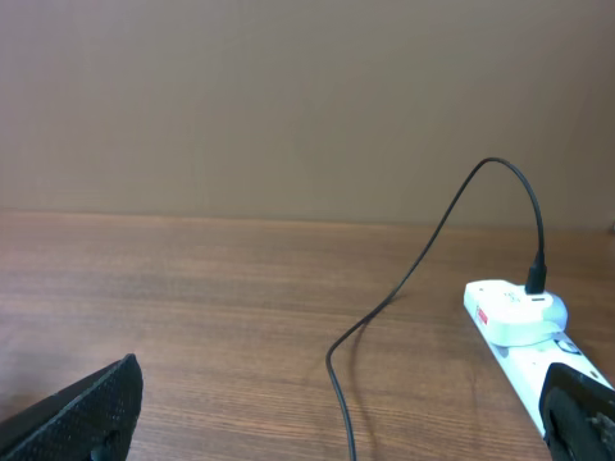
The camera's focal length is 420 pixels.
Find the real distance, not the image one, between the spot at x=249, y=31 and the spot at x=596, y=309. Reply in plain English.
=> Around 53.2 cm, point to point.
Determine whether the spot at x=21, y=299 is located at a distance greater than 70 cm from the camera. Reply YES or NO.
=> NO
What's the camera depth reading for the spot at x=94, y=35? Reply in plain English.
=> It's roughly 60.5 cm from the lens.
Is the spot at x=596, y=309 nearer the camera than the spot at x=249, y=31 is? Reply YES or NO.
=> YES
